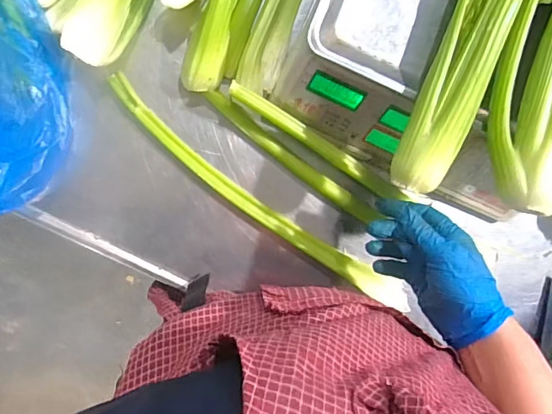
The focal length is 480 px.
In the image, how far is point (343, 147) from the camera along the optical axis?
544mm

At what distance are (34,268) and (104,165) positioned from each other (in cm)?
96.2

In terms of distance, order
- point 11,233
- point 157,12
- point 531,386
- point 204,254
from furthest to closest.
point 11,233 → point 204,254 → point 157,12 → point 531,386

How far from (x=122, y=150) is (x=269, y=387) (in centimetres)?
36.4

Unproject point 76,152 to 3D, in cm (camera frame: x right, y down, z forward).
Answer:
(-22.5, -6.2, 53.0)

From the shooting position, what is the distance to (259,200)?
1.821 ft

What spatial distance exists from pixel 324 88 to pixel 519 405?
1.092 feet

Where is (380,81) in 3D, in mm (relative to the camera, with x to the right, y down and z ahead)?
(96, -115, 439)

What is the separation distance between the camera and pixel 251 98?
1.614 feet

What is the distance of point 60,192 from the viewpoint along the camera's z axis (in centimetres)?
53.4

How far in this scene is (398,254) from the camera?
0.50 meters

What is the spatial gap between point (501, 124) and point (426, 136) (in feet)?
0.26

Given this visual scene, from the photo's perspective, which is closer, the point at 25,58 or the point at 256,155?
the point at 25,58

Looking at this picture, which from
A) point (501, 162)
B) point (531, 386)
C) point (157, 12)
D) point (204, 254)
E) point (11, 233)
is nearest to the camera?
point (531, 386)

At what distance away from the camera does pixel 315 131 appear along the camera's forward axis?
0.54m

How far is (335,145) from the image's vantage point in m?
0.54

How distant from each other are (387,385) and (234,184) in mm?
321

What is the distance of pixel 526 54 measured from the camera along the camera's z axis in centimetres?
46.0

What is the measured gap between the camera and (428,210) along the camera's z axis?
0.48 meters

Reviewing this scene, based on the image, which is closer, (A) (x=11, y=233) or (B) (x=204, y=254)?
(B) (x=204, y=254)

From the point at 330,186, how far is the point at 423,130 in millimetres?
154

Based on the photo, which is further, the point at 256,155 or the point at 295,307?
the point at 256,155

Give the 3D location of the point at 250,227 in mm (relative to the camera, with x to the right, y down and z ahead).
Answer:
(-31, 24, 557)
